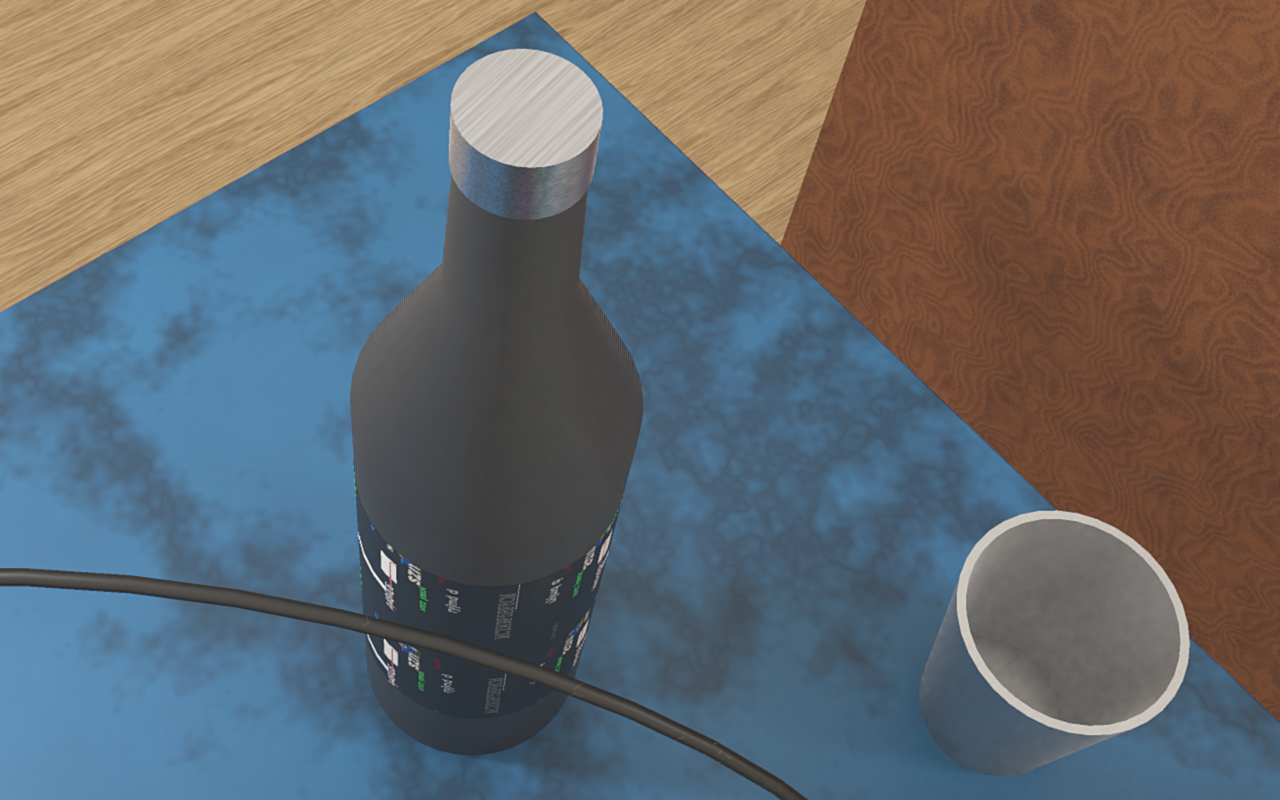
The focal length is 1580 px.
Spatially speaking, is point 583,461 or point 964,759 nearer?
point 583,461

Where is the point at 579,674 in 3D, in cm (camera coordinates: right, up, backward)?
(-2.2, -9.9, -57.1)

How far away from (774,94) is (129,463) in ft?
3.853

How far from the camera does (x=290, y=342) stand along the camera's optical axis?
62.4 centimetres

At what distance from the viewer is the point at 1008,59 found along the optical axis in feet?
3.113

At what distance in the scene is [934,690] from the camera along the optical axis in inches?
21.85

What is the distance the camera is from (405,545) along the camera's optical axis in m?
0.416

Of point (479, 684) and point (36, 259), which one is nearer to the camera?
point (479, 684)

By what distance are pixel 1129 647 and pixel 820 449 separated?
14.6 centimetres

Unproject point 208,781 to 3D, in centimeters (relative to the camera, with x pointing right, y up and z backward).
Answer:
(-14.6, -12.9, -53.6)

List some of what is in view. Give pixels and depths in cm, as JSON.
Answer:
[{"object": "cup", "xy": [1051, 644], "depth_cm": 58.2}]

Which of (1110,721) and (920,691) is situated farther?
(920,691)

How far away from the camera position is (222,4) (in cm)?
162.7

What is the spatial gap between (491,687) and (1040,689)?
0.218 m

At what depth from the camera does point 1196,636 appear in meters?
1.119

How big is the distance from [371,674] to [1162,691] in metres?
0.263

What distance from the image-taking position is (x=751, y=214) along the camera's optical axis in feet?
5.182

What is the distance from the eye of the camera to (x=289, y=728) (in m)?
0.548
